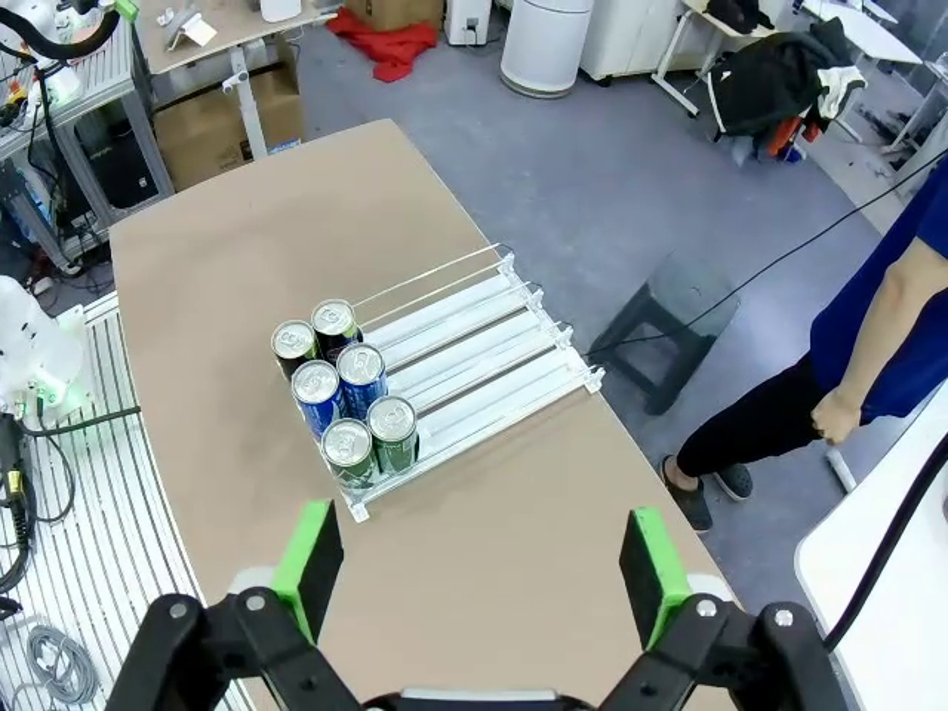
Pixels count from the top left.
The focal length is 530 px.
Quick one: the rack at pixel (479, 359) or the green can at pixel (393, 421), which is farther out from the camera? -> the rack
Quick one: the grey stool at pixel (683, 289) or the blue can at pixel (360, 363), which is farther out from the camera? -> the grey stool
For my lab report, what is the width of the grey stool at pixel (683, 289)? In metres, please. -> 0.281 metres
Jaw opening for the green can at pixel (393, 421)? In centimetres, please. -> 4.6 centimetres
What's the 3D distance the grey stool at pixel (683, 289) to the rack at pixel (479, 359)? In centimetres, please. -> 95.2 centimetres
